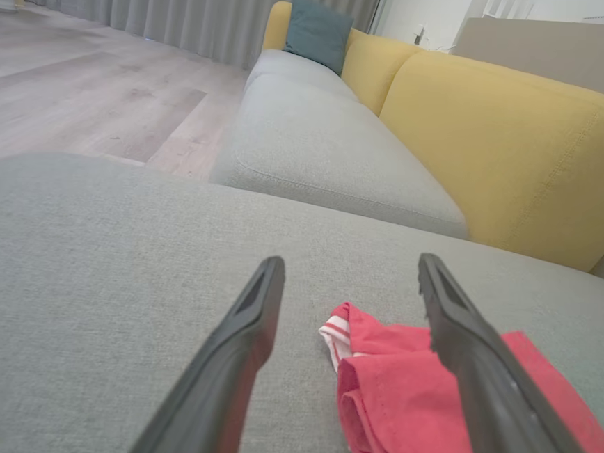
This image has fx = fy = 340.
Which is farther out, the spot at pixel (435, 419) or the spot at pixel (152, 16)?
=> spot at pixel (152, 16)
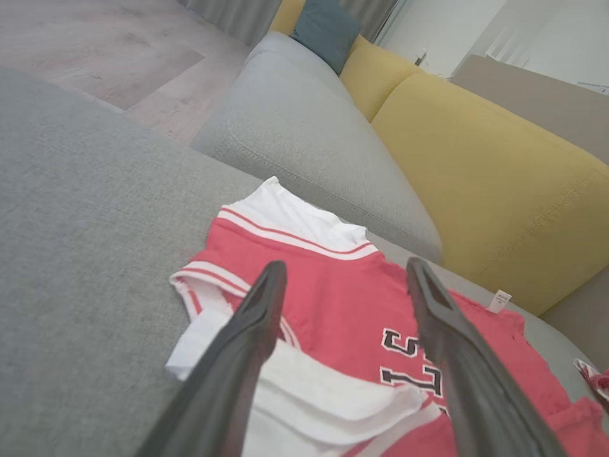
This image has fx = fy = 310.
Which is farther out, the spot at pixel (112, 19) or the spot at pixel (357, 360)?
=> spot at pixel (112, 19)
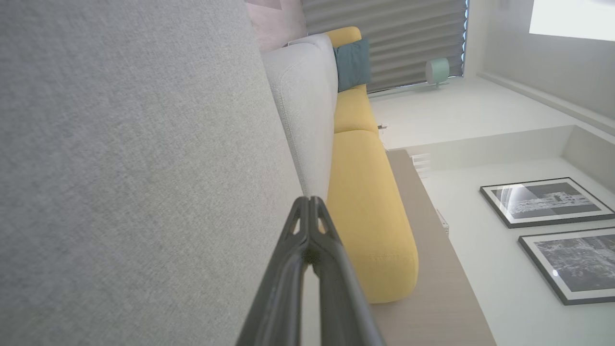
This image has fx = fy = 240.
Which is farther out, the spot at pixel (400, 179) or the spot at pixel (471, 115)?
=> spot at pixel (471, 115)
